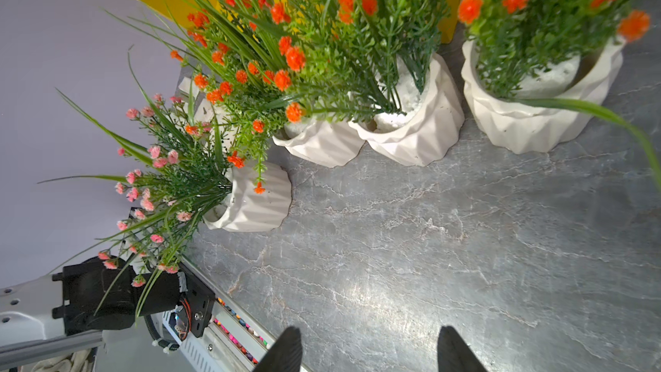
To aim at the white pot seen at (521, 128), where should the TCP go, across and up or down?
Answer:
Right by 3.9 in and up by 1.9 in.
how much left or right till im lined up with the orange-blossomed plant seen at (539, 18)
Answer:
Right by 3.0 in.
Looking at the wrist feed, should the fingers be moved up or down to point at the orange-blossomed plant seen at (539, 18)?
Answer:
Up.
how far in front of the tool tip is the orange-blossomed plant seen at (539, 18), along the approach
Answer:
3.0 in.
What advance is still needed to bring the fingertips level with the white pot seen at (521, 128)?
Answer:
4.3 in.
